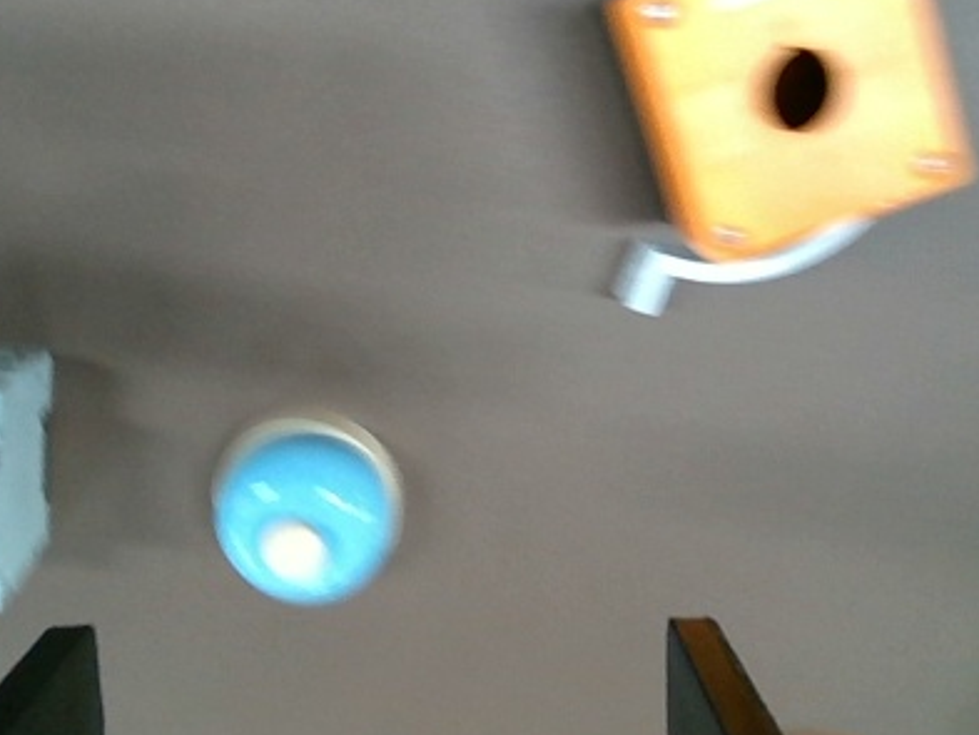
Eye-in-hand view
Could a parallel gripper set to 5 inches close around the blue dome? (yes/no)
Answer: Yes
